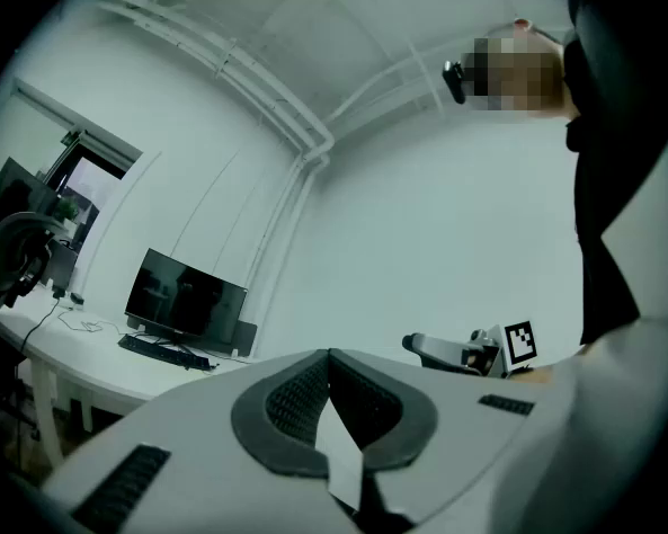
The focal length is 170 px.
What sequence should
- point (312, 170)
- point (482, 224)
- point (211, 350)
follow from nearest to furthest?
point (482, 224) < point (211, 350) < point (312, 170)

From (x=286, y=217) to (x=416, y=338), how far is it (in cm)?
157.9

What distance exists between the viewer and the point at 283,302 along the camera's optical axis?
1.460 m

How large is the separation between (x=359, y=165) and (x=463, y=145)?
1.047m

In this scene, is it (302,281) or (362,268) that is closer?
(362,268)

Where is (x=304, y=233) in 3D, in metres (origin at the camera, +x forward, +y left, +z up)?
(1.714, 0.300, 0.344)

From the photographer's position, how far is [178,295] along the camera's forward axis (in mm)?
697

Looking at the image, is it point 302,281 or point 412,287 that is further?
point 302,281

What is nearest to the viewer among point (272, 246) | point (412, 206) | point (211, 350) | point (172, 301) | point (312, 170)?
point (172, 301)

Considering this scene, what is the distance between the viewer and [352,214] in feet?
4.758

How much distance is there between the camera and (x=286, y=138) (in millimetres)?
1519

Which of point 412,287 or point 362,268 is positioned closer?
point 412,287

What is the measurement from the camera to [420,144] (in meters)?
1.288

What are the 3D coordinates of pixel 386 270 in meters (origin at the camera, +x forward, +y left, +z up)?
(1.040, -0.332, -0.024)

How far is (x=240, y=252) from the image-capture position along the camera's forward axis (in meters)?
1.206

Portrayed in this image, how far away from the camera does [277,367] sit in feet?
0.265

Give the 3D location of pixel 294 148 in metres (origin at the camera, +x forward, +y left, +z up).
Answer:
(1.622, 0.423, 1.307)

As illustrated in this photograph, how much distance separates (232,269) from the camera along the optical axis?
3.775 ft

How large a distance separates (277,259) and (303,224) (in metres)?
0.542

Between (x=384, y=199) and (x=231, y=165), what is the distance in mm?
1286

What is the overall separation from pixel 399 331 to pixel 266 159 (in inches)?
70.05

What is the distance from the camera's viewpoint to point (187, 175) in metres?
0.892

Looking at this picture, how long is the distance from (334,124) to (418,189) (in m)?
1.468
